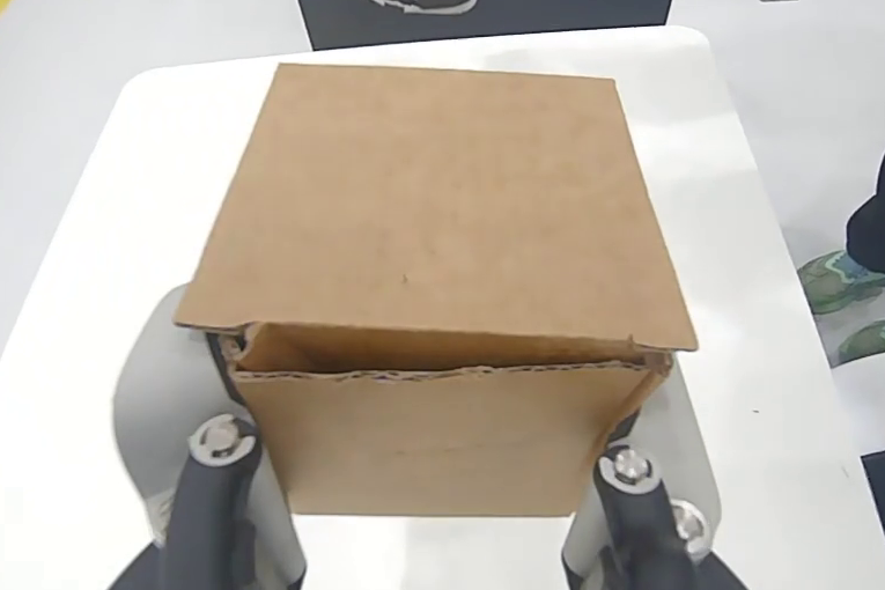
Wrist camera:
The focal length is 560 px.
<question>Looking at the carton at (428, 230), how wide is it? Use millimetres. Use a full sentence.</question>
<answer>The breadth of the carton at (428, 230) is about 82 mm.</answer>
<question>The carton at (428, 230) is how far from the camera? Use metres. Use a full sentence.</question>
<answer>From the viewpoint of this photo, the carton at (428, 230) is 0.100 m away.</answer>
